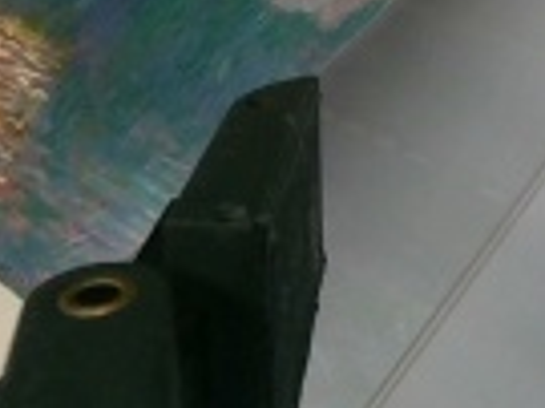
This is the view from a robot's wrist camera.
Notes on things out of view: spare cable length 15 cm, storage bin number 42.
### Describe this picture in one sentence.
A close-up, slightly blurry view shows a black gripper finger in front of a multicoloured, painterly surface and a plain pale grey surface.

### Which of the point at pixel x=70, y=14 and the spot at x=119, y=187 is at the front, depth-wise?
spot at x=119, y=187

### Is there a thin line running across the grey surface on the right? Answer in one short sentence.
Yes, a thin line runs diagonally across it.

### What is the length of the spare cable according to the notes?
15 cm

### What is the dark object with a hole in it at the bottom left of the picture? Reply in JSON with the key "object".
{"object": "part of a black gripper"}

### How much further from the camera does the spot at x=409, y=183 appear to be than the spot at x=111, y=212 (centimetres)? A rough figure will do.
4

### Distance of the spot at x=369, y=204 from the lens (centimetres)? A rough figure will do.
20

